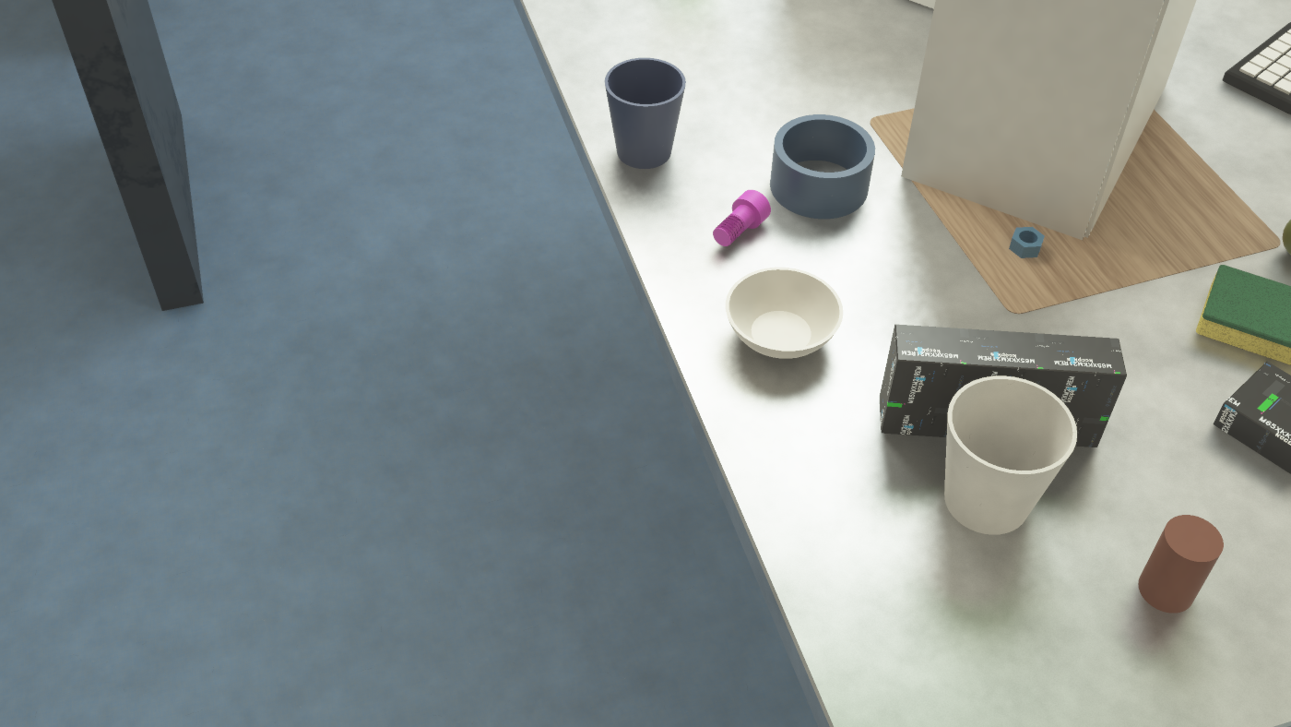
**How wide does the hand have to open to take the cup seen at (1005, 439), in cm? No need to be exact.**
9 cm

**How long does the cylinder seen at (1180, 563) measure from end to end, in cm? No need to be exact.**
7 cm

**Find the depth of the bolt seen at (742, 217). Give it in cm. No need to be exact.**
120 cm

